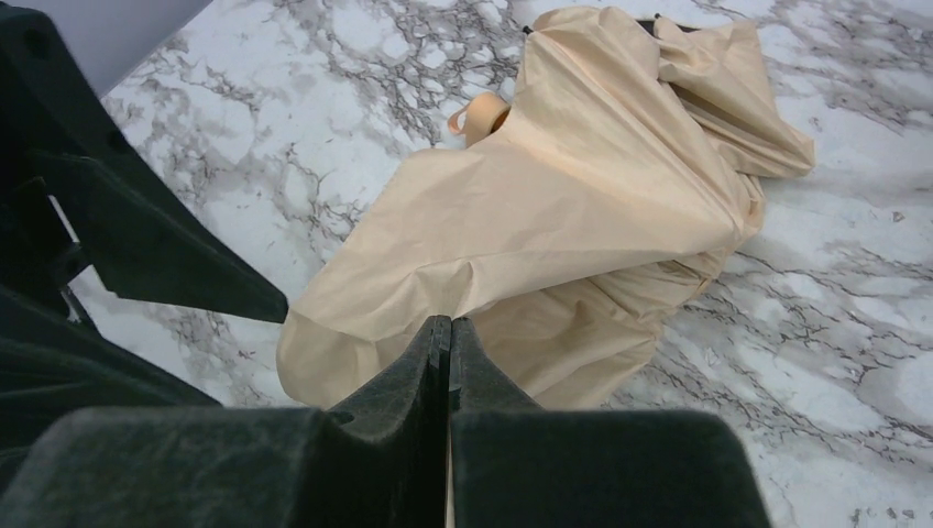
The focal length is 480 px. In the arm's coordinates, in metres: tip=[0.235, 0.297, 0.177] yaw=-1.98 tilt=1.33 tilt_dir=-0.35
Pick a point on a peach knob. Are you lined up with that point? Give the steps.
Peach knob: pixel (483, 111)
Where the gripper would land, going straight down: (516, 410)
Offset right in the picture ≈ -0.004 m
Offset up in the picture ≈ 0.173 m
Picture right, in the arm's axes = (cos(yaw), sin(yaw)) = (cos(-1.98), sin(-1.98)) = (-0.398, -0.917)
Picture up, in the arm's axes = (-sin(yaw), cos(yaw)) = (0.917, -0.398)
Move = offset right × picture right + offset up × picture up = -0.004 × (-0.398, -0.917) + 0.173 × (0.917, -0.398) = (0.160, -0.065) m
Target = tip + move = (0.235, 0.297) + (0.160, -0.065) = (0.395, 0.232) m
Length of the move = √(0.160² + (-0.065)²) = 0.173 m
Lined up (within 0.02 m)? 0.173 ≥ 0.02, so no
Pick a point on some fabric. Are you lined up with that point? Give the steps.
Fabric: pixel (594, 187)
Where the gripper would land, going straight down: (516, 410)
Offset right in the picture ≈ 0.053 m
Offset up in the picture ≈ 0.074 m
Picture right, in the arm's axes = (cos(yaw), sin(yaw)) = (cos(-1.98), sin(-1.98)) = (-0.398, -0.917)
Picture up, in the arm's axes = (-sin(yaw), cos(yaw)) = (0.917, -0.398)
Move = offset right × picture right + offset up × picture up = 0.053 × (-0.398, -0.917) + 0.074 × (0.917, -0.398) = (0.047, -0.078) m
Target = tip + move = (0.235, 0.297) + (0.047, -0.078) = (0.282, 0.219) m
Length of the move = √(0.047² + (-0.078)²) = 0.091 m
Lined up (within 0.02 m)? 0.091 ≥ 0.02, so no
